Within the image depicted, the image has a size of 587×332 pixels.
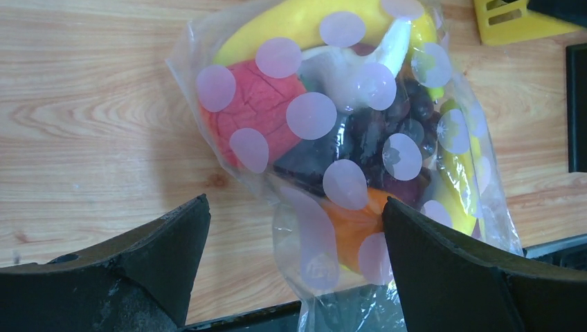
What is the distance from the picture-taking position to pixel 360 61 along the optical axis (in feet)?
0.520

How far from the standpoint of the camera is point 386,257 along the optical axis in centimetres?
15.0

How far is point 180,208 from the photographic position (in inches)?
4.82

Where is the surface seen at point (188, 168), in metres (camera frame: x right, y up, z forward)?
(-0.084, 0.000, 0.226)

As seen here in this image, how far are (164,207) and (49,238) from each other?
0.074 metres

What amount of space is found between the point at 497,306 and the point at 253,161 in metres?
0.123

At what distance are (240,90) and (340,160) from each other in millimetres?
65

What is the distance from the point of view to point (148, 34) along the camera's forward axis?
208 mm

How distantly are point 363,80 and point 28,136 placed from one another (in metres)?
0.213

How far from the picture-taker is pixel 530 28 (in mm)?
261

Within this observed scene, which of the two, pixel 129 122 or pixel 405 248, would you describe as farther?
pixel 129 122

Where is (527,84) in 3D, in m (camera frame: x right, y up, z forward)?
(0.262, 0.098, 0.339)

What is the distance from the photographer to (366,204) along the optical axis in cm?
14.9

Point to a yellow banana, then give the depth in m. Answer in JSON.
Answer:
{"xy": [277, 21], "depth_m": 0.169}

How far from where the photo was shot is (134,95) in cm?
20.9

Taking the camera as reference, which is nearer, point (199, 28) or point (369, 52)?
point (369, 52)

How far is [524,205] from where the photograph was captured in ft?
1.182
